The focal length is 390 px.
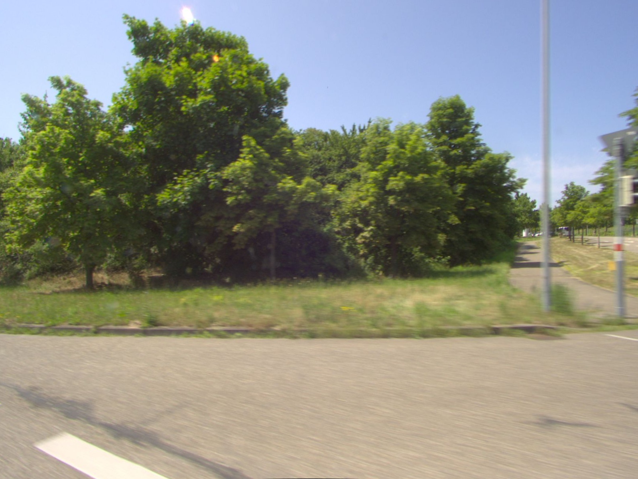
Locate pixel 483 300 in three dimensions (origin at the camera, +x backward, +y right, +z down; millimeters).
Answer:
(-10317, 4286, 1541)

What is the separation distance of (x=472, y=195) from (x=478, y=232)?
87.8 inches

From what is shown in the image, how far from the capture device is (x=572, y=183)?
58.2 metres

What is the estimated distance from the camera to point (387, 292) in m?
11.5

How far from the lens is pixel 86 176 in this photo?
14.7 meters

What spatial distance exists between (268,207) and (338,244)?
684cm

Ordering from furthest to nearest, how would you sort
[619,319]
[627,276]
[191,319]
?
[627,276] → [619,319] → [191,319]

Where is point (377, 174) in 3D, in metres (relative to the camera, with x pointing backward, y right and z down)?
(-18.84, 2.80, -2.99)

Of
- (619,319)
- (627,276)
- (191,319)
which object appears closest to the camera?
(191,319)

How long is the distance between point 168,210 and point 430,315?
1113 centimetres

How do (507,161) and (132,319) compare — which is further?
(507,161)

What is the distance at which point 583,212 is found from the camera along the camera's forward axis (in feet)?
158

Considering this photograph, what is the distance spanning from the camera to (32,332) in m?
7.08

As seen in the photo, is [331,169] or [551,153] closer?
[551,153]

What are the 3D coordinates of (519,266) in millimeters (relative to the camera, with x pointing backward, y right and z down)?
(-25961, 13140, 1679)

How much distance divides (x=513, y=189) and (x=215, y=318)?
23.5 meters

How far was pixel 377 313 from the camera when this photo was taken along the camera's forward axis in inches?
297

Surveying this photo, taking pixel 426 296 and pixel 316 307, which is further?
pixel 426 296

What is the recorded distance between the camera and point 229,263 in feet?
60.7

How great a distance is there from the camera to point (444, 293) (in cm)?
1101

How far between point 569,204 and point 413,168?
163 ft

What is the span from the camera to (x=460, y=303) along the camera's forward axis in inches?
369

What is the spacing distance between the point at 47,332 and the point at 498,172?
25496 millimetres
